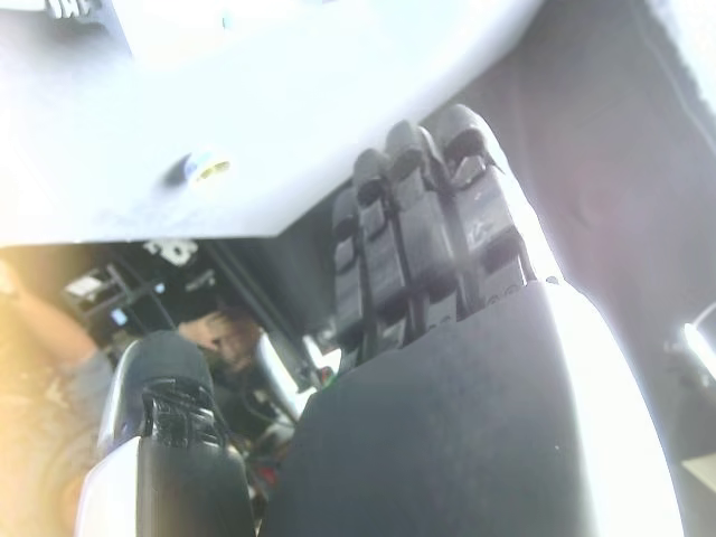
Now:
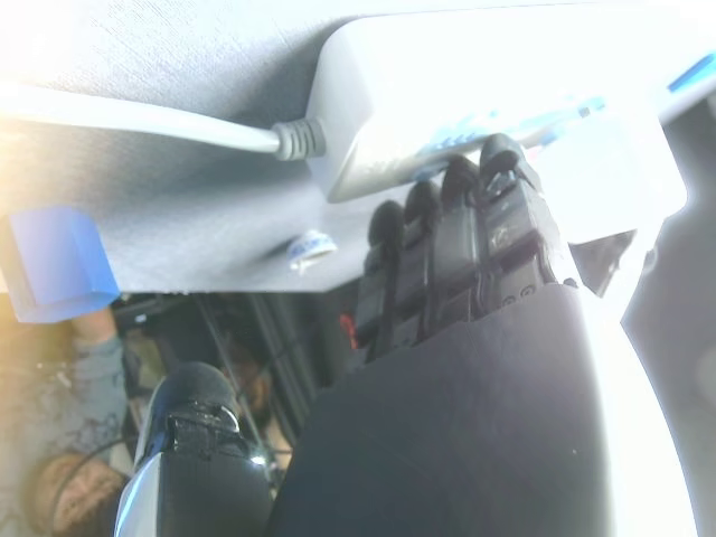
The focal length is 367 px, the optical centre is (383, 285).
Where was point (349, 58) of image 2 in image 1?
out of view
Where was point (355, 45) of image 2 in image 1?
out of view
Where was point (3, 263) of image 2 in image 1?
out of view
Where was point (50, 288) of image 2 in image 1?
out of view
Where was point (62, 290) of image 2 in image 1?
out of view
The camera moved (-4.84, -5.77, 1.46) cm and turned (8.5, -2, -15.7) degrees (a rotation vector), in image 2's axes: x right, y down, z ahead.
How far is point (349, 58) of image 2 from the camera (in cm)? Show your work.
Match in image 1: out of view, so can't triangulate
Depth by eye ~ 10.2 cm
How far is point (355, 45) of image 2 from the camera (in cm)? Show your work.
Match in image 1: out of view, so can't triangulate
Depth by eye ~ 10.2 cm
